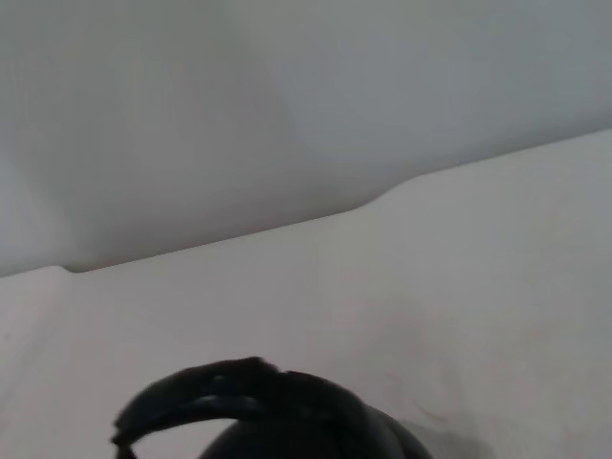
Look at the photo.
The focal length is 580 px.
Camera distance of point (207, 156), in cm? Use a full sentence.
Looking through the camera, point (207, 156) is about 52.0 cm away.

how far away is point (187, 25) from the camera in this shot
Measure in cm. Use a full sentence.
Point (187, 25) lies at roughly 43.3 cm from the camera.

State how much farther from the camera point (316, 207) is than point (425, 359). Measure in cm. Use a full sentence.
The extra depth of point (316, 207) over point (425, 359) is 19.0 cm.

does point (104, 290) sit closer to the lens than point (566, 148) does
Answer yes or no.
No

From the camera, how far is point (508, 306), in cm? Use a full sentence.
Point (508, 306) sits 35.8 cm from the camera.

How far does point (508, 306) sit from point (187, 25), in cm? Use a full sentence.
A string stretched from point (187, 25) to point (508, 306) would measure 30.1 cm.

